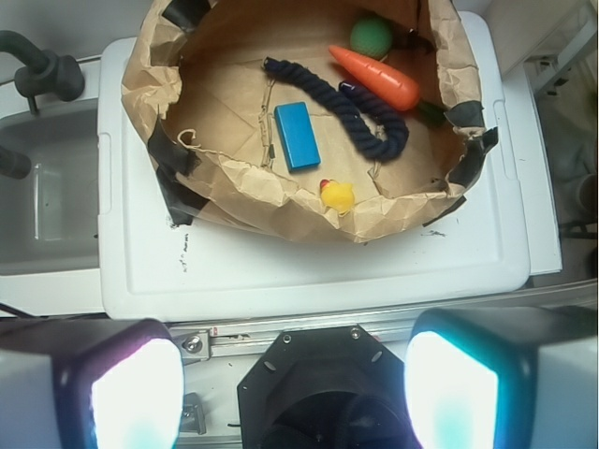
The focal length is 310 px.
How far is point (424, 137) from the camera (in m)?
0.293
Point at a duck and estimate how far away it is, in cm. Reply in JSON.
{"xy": [337, 195], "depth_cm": 27.6}
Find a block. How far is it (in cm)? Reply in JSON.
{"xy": [297, 136], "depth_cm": 28.7}
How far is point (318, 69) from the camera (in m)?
0.303
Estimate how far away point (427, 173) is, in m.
0.289
